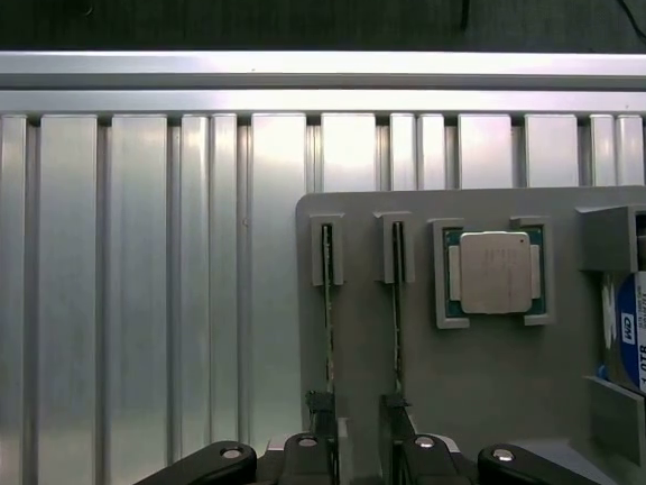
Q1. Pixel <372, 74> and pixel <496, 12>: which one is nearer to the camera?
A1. Pixel <372, 74>.

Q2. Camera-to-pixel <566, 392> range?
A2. 24.2 cm.

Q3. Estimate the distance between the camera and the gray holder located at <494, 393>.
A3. 24.1 cm.

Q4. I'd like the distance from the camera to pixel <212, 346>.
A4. 25.0 cm.

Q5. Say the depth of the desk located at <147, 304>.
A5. 25.0 cm.

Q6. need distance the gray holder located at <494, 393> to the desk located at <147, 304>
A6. 20.0 cm.

